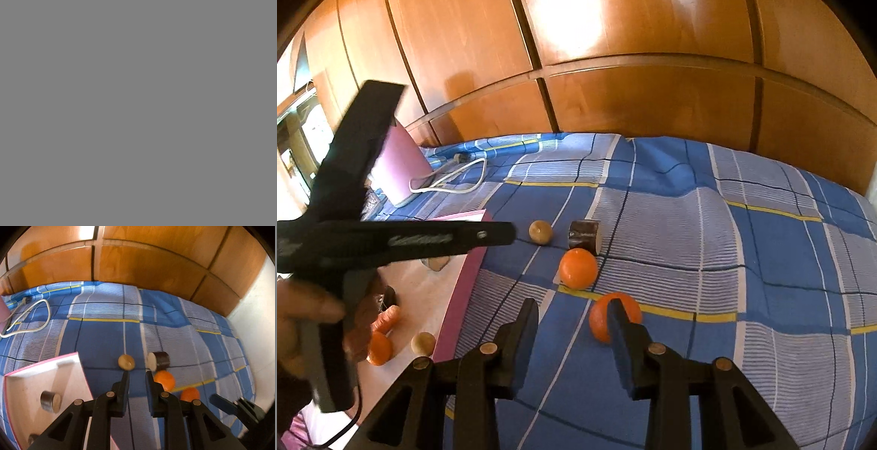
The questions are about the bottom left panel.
- Range to the orange at <165, 380> (inches)? Use a full sentence.
- The picture puts the orange at <165, 380> at a depth of 6.2 in.
- What is the depth value of point <207, 283> (inches)? Tell me briefly.
- The camera is separated from point <207, 283> by 11.9 in.
- What's the distance to the wooden wardrobe at <146, 264> from the camera position (inches)? Use a full sentence.
- The range from the camera to the wooden wardrobe at <146, 264> is 9.7 in.
- Estimate depth: point <111, 330>. Report lengths in inches. Tell me briefly.
- The z-distance from the camera to point <111, 330> is 8.4 in.
